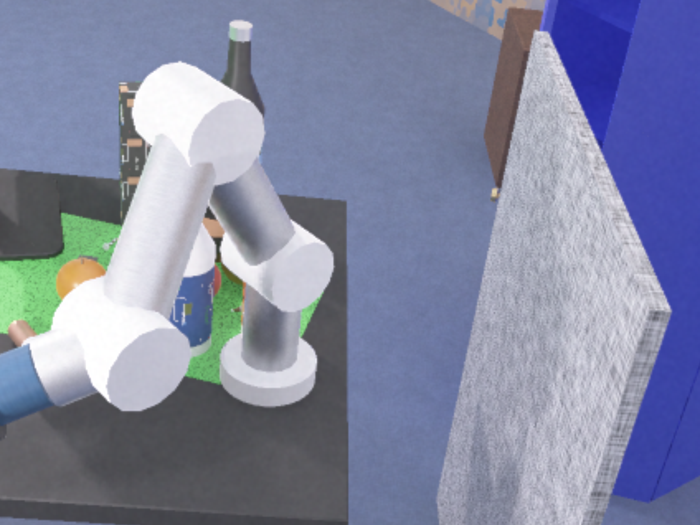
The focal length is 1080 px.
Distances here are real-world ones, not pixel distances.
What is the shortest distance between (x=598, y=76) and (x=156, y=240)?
1.430m

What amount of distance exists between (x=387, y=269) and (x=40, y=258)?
1349mm

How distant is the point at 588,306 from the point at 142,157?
0.661 m

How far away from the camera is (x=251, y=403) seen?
123.0cm

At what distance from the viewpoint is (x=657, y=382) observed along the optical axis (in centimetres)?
192.5

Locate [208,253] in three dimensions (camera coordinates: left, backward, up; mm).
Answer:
(161, -1237, 10)

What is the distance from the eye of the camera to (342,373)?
51.25 inches

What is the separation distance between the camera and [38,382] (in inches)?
36.61

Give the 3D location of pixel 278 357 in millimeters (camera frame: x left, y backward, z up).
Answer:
(81, -1224, -108)

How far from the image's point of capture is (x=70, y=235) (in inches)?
59.00

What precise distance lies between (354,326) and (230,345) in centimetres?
121.3

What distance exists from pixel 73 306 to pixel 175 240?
106 millimetres

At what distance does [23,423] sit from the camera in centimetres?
117.0

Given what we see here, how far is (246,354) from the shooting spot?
1.233 m

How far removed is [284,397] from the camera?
122.8 cm

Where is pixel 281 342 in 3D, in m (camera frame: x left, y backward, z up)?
(0.077, -1.214, -0.090)

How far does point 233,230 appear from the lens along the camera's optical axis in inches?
43.47
